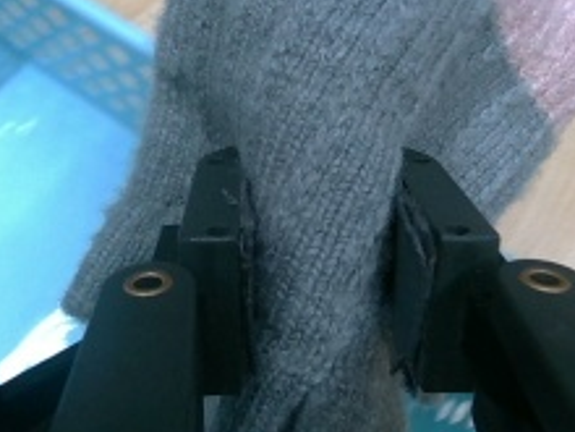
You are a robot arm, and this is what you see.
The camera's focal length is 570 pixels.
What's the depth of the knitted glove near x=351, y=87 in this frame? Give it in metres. 0.094 m
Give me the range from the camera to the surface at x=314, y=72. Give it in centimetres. 9.5 cm
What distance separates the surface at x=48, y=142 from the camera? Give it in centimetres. 26.5 cm
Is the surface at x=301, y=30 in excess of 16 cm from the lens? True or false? False
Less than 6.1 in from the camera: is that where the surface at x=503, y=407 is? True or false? True
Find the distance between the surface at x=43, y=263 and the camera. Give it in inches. 9.7 in
